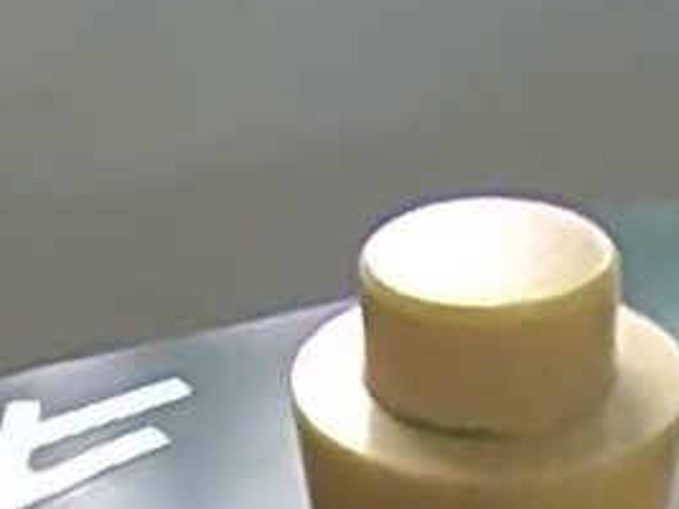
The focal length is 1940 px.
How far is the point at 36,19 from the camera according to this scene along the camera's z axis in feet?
3.65

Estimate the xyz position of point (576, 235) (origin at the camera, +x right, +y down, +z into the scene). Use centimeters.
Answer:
(6.9, -0.5, 58.3)

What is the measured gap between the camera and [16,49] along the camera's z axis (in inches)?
43.92

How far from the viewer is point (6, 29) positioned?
109.8 cm

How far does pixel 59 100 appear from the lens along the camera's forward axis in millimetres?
1240

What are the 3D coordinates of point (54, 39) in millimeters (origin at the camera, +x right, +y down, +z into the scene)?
(-169, -128, 1145)

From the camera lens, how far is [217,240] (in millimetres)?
1484

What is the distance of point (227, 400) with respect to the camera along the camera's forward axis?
2.416 ft

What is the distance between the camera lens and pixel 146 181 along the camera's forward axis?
1390 mm

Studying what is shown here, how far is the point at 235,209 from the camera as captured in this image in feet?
4.86

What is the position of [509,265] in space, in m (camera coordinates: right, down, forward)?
(0.050, 0.004, 0.583)

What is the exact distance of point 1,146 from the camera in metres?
1.21
